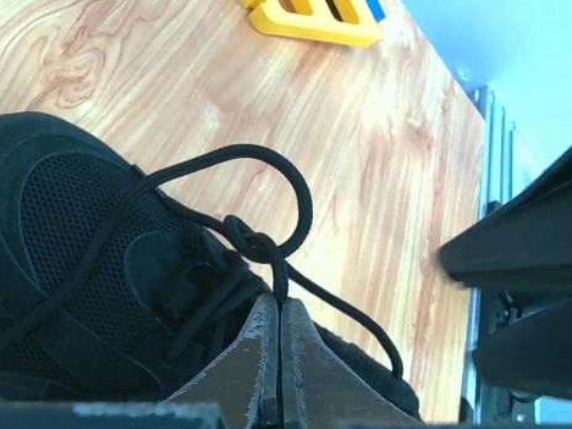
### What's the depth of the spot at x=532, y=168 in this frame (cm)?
around 75.1 cm

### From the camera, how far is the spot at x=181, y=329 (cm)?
around 17.0 cm

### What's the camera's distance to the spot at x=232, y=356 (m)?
around 0.098 m

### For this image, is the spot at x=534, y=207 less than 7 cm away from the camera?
nope

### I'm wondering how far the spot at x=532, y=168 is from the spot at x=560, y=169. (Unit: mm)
around 679 mm

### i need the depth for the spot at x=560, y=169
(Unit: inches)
around 5.3 in

